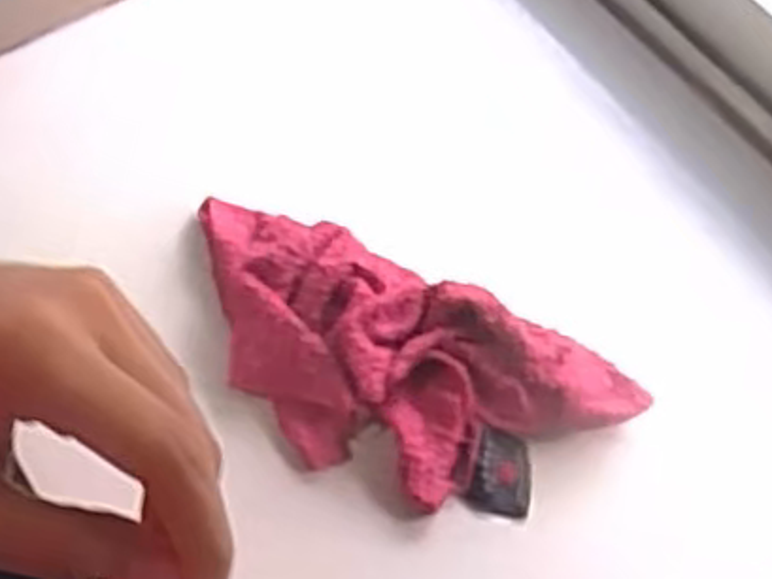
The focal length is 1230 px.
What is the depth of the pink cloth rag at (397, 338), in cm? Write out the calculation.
Opposite edges: (198, 214), (646, 411)
Real size ≈ 23.1 cm
Apparent size = √((646 - 198)² + (411 - 214)²) = 489 px
Distance from the camera = focal length · real size / apparent size = 1230 · 23.1 / 489 = 58.1 cm
